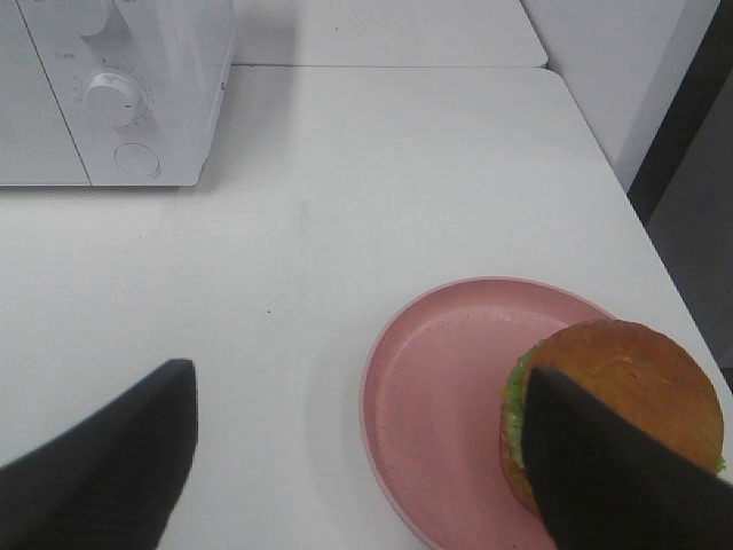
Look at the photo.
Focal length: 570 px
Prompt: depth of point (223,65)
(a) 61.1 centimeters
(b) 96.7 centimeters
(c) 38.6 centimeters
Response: (a) 61.1 centimeters

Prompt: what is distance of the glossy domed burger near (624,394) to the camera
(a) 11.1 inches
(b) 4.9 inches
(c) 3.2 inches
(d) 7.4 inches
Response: (a) 11.1 inches

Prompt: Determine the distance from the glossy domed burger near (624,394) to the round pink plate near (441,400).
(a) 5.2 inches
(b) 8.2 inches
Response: (a) 5.2 inches

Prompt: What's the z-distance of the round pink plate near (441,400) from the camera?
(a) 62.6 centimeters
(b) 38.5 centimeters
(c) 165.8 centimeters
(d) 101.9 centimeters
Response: (b) 38.5 centimeters

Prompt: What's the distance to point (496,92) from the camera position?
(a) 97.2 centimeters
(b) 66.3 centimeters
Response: (b) 66.3 centimeters

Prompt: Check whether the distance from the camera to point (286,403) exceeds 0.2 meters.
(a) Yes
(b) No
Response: (a) Yes

